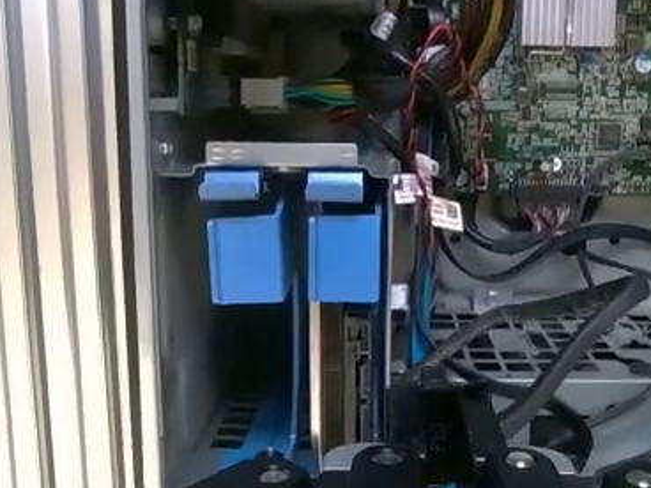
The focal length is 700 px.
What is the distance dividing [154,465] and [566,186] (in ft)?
0.731

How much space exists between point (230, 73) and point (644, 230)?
0.224 m

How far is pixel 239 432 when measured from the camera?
282 mm

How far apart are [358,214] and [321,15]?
13.2cm

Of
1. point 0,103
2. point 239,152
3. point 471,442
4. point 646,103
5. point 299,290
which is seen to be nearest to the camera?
point 471,442

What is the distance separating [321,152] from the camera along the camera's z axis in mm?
203

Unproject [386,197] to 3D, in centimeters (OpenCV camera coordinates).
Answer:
(1.8, -1.4, 20.9)

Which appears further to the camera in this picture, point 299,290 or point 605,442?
point 605,442

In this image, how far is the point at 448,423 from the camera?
0.148m

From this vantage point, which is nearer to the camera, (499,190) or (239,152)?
(239,152)

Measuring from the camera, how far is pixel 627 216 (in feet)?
1.136

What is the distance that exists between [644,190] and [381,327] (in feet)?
0.609

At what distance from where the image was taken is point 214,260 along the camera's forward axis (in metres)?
0.210

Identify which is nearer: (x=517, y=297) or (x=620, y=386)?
(x=620, y=386)

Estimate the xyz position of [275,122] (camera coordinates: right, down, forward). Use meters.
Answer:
(-0.019, -0.047, 0.272)

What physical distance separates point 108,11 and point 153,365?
214 millimetres

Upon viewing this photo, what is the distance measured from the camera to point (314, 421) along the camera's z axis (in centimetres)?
23.2

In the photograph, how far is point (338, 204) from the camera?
0.693 ft

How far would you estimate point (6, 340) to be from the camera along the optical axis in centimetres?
38.3

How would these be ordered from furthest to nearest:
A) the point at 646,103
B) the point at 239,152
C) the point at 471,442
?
the point at 646,103 → the point at 239,152 → the point at 471,442

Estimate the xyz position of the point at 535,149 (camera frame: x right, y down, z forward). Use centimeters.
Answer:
(10.2, -4.6, 33.2)

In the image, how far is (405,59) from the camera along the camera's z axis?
0.254 meters

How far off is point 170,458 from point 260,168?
97 millimetres
